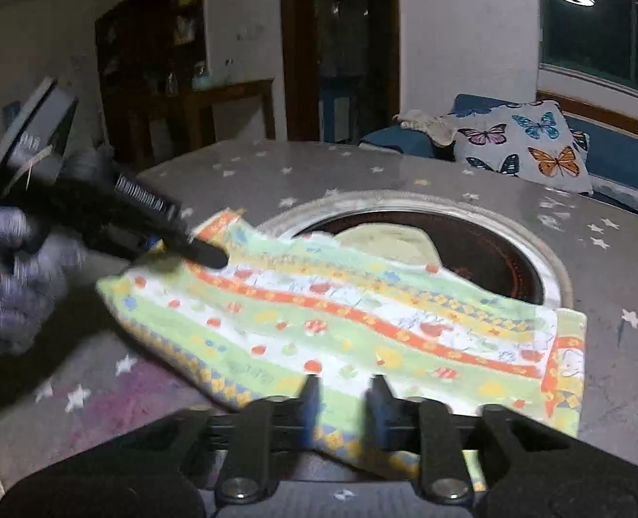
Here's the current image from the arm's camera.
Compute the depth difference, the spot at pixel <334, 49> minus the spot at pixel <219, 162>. 2.93m
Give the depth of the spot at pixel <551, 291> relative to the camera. 0.25m
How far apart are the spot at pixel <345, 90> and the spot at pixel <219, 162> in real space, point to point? 3.06m
